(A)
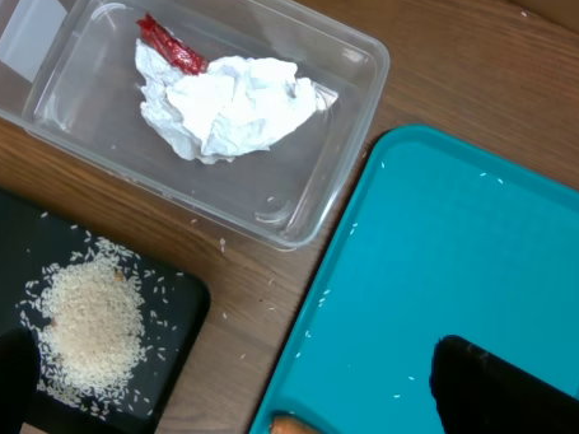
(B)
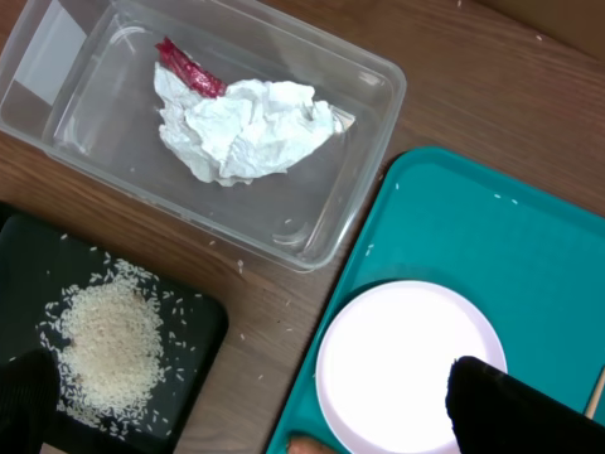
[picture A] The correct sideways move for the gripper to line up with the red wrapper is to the left.
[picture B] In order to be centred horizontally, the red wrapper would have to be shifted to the right.
